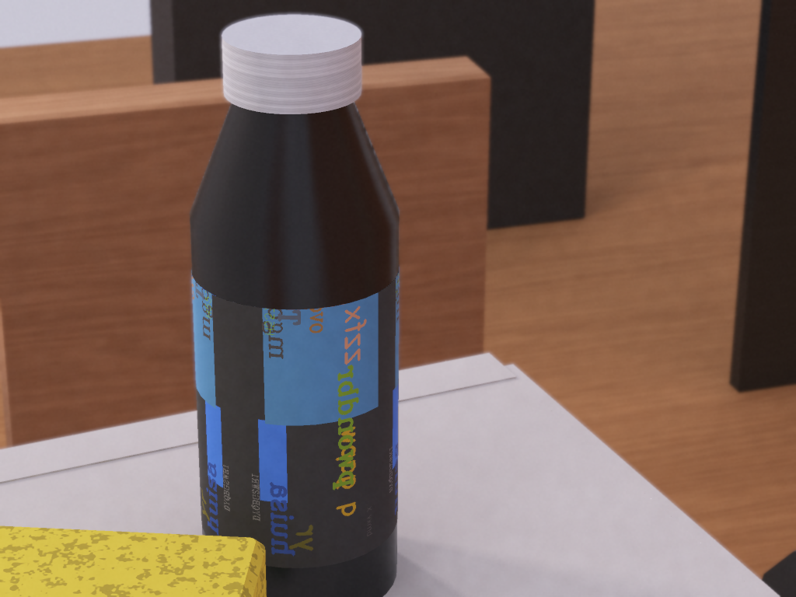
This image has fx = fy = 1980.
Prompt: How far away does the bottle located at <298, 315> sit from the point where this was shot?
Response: around 0.43 metres

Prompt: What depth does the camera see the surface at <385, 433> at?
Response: around 0.45 metres

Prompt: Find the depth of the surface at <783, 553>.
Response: around 2.79 metres

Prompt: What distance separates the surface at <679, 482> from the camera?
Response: around 2.97 metres

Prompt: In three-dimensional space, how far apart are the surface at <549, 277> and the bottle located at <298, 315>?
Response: around 3.25 metres

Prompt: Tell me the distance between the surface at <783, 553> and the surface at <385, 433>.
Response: around 2.42 metres

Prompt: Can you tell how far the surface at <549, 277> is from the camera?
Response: around 3.66 metres

